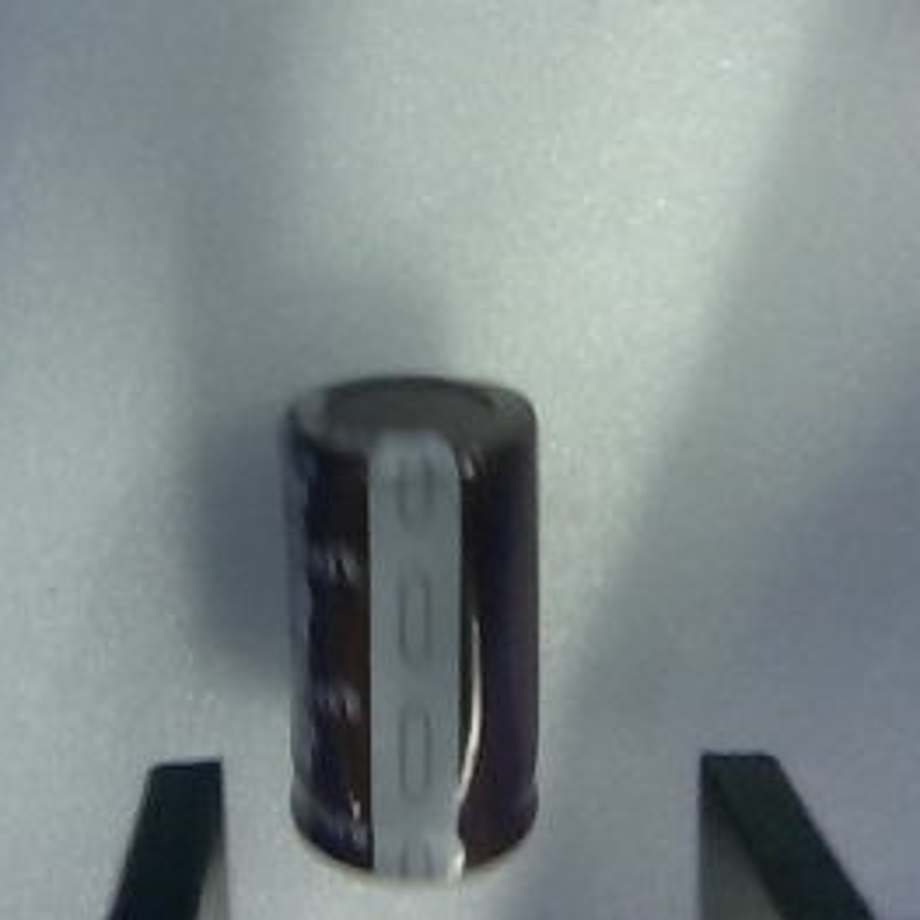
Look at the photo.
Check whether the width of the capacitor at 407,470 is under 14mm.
no

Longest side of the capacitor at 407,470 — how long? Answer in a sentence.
Lengthwise, the capacitor at 407,470 comes in at around 6.2cm.

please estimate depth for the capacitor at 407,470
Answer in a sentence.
The z-distance from the camera to the capacitor at 407,470 is 18.8cm.

